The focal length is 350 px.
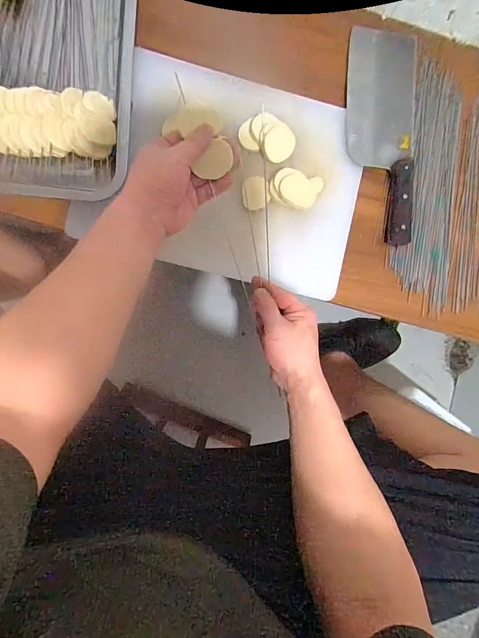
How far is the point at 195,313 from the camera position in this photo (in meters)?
0.775

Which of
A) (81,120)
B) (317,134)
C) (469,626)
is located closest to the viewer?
(81,120)

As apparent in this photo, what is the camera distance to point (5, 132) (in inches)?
16.44

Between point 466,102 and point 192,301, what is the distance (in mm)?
580

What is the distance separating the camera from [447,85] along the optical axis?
0.515m

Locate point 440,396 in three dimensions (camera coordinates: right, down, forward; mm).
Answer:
(468, 181, 811)

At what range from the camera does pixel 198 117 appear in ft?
1.494

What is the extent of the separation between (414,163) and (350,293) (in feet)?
0.657

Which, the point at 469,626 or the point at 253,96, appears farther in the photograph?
the point at 469,626

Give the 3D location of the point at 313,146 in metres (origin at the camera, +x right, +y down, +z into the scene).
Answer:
(0.104, -0.244, 0.491)

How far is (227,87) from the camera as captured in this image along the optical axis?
1.508ft

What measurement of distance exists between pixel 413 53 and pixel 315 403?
0.524 metres

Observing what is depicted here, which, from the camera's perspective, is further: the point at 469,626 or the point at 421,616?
the point at 469,626

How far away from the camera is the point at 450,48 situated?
1.687ft

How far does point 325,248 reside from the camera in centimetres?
49.1

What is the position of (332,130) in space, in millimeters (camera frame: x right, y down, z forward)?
(131, -266, 492)

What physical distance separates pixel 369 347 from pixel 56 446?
61.8 centimetres

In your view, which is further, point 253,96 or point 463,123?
point 463,123

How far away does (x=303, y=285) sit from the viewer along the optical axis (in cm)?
50.2

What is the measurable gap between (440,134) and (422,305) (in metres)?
0.253

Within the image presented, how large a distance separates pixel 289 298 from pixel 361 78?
1.152 feet

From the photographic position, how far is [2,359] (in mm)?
251

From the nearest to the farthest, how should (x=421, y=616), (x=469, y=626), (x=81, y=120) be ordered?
(x=421, y=616) < (x=81, y=120) < (x=469, y=626)
